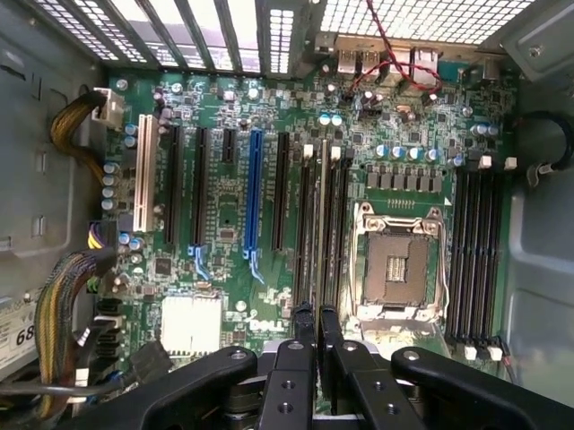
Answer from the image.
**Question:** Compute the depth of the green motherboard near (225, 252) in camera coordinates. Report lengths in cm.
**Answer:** 27.5

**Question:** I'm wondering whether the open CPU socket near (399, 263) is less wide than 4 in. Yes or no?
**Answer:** Yes

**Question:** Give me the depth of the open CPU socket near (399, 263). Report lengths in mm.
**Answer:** 280

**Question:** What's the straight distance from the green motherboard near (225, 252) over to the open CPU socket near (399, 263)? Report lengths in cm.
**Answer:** 13.8

